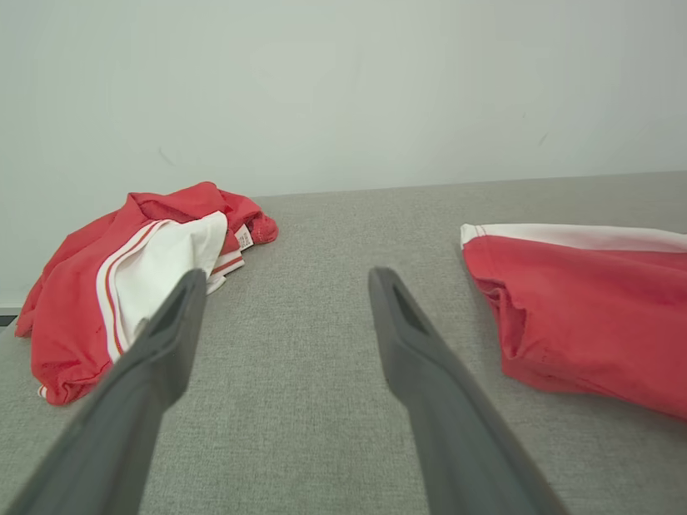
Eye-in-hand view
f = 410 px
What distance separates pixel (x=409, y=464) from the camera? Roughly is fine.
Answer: Along the camera's viewing axis, pixel (x=409, y=464) is 20 centimeters out.
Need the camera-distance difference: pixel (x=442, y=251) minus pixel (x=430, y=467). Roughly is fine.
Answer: Subtracting the depth of pixel (x=430, y=467) from that of pixel (x=442, y=251) gives 27 centimeters.
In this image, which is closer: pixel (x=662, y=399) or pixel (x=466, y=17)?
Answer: From the camera's viewpoint, the closer of pixel (x=662, y=399) and pixel (x=466, y=17) is pixel (x=662, y=399).
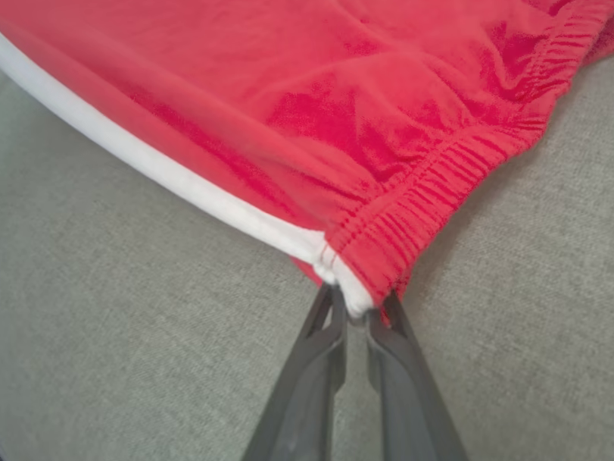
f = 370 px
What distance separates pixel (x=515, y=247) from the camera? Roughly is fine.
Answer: Along the camera's viewing axis, pixel (x=515, y=247) is 11 centimeters out.
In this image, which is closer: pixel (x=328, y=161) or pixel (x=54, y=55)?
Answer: From the camera's viewpoint, the closer of pixel (x=328, y=161) and pixel (x=54, y=55) is pixel (x=328, y=161).
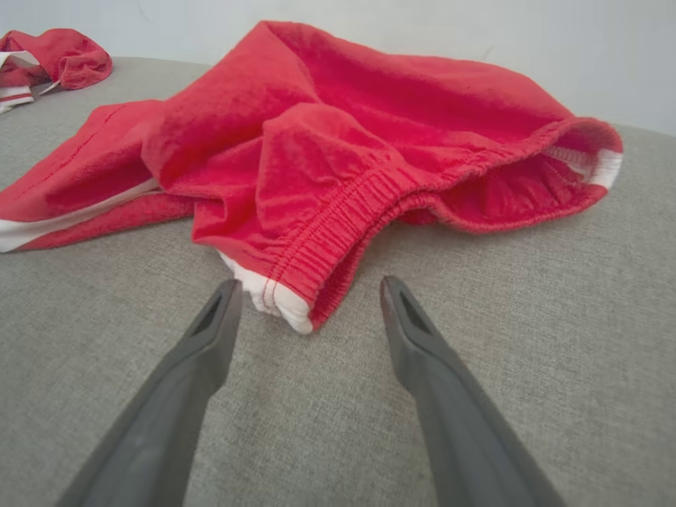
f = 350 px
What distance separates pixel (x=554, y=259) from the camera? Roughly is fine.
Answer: Along the camera's viewing axis, pixel (x=554, y=259) is 16 centimeters out.
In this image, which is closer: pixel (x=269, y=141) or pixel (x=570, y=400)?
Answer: From the camera's viewpoint, the closer of pixel (x=269, y=141) and pixel (x=570, y=400) is pixel (x=570, y=400).
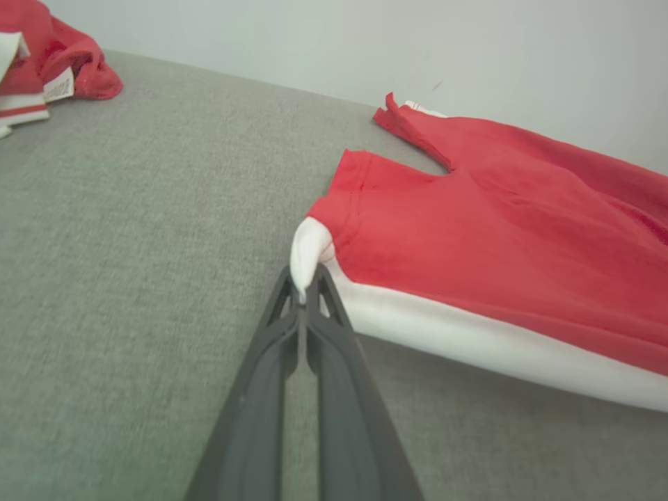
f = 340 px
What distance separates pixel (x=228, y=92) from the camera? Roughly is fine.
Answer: Along the camera's viewing axis, pixel (x=228, y=92) is 29 centimeters out.
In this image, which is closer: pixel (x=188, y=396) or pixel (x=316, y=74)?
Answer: From the camera's viewpoint, the closer of pixel (x=188, y=396) and pixel (x=316, y=74) is pixel (x=188, y=396).
